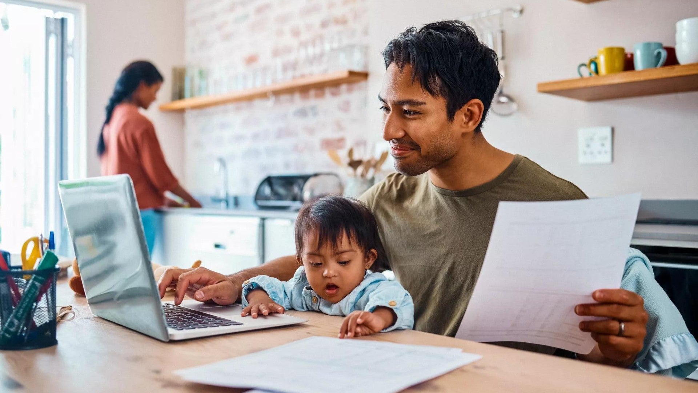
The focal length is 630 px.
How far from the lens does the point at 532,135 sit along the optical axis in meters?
2.76

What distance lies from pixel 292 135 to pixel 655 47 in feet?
8.15

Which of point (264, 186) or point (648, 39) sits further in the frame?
point (264, 186)

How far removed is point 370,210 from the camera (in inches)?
65.5

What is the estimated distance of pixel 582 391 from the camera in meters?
0.71

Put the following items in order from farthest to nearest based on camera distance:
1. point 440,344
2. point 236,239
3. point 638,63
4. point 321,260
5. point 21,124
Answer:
point 21,124
point 236,239
point 638,63
point 321,260
point 440,344

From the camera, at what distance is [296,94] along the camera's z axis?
414cm

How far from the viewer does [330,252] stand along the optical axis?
1.32 metres

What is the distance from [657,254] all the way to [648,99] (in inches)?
27.7

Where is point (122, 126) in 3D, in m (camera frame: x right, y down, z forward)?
(-1.33, -0.41, 3.69)

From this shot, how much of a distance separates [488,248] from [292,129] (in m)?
3.30

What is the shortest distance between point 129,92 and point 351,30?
1377mm

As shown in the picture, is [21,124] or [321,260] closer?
[321,260]

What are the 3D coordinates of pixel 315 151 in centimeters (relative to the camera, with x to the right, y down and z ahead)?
(-22, -29, 402)

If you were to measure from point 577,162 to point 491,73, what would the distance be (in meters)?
1.22

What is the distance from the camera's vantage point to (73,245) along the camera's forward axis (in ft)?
3.64

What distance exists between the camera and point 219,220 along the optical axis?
360cm

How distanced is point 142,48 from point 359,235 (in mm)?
4133

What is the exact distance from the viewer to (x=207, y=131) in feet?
16.3

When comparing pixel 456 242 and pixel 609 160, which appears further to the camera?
pixel 609 160

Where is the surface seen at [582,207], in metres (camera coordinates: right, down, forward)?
(0.35, 0.02, 0.95)

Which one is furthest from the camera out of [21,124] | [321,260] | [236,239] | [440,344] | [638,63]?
[21,124]

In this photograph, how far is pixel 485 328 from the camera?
1103 millimetres
